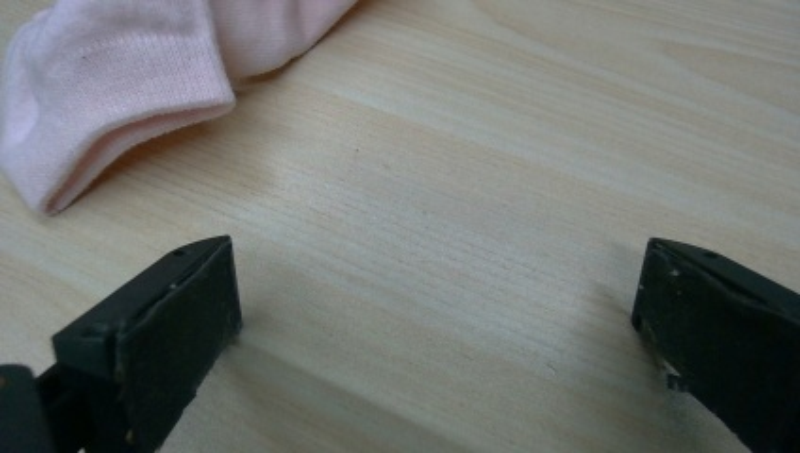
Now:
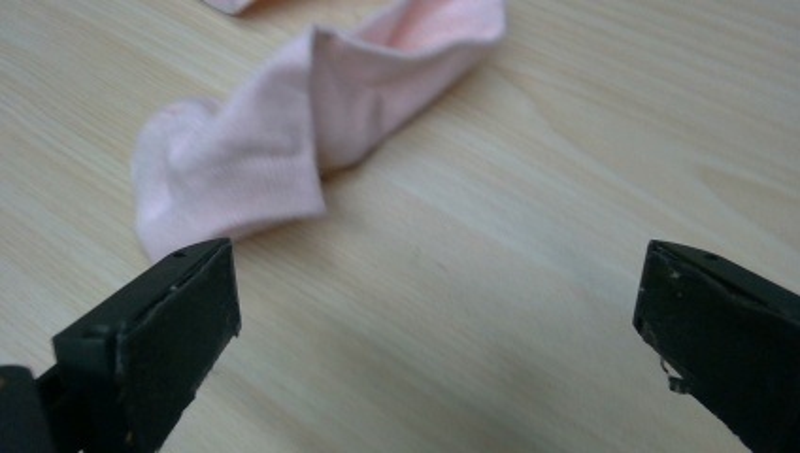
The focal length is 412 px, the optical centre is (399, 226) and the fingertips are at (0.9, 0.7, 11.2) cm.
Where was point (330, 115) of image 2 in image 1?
[233, 3]
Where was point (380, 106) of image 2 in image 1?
[297, 4]
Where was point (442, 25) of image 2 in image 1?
out of view
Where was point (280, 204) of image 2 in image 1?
[173, 91]
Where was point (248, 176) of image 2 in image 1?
[127, 57]
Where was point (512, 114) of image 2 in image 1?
[450, 13]
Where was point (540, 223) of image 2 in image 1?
[496, 111]
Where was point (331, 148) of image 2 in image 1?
[239, 42]
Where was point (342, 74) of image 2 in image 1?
out of view
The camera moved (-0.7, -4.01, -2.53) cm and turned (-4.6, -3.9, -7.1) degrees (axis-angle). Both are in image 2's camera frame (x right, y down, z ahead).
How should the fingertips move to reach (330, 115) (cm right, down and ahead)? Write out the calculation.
Same point in image 1: (233, 3)
Lens distortion: small
With the camera's turn undone = (233, 3) rotated by (4.6, 3.9, 7.1) degrees = (289, -54)
Shift in y = -54 − 115 = -169 px
Pixels from centre = -54 − 226 = -280 px
Depth = (focal length × move down − pixels from centre × move ahead) ÷ shift = (412 × (-4.01) − (-280) × (-2.53)) ÷ (-169) = (-1652.12 − 708.4) ÷ (-169) = -2360.52 ÷ (-169) = 14.0 cm
Right of the camera = (x − centre x) × depth ÷ focal length = (330 − 399) × 14.0 ÷ 412 = -2.3 cm
Down from the camera = (y − centre y) × depth ÷ focal length = (115 − 226) × 14.0 ÷ 412 = -3.8 cm
Offset = (right, down, depth) − fingertips = (-2.3, -3.8, 14.0) − (0.9, 0.7, 11.2) = (-3.2, -4.5, 2.8) cm
Between the fingers? no
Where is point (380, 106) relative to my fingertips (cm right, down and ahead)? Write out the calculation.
Same point in image 1: (297, 4)
Lens distortion: small
With the camera's turn undone = (297, 4) rotated by (4.6, 3.9, 7.1) degrees = (353, -47)
Shift in y = -47 − 106 = -153 px
Pixels from centre = -47 − 226 = -273 px
Depth = (focal length × move down − pixels from centre × move ahead) ÷ shift = (412 × (-4.01) − (-273) × (-2.53)) ÷ (-153) = (-1652.12 − 690.69) ÷ (-153) = -2342.81 ÷ (-153) = 15.3 cm
Right of the camera = (x − centre x) × depth ÷ focal length = (380 − 399) × 15.3 ÷ 412 = -0.7 cm
Down from the camera = (y − centre y) × depth ÷ focal length = (106 − 226) × 15.3 ÷ 412 = -4.5 cm
Offset = (right, down, depth) − fingertips = (-0.7, -4.5, 15.3) − (0.9, 0.7, 11.2) = (-1.6, -5.2, 4.1) cm
Between the fingers? no
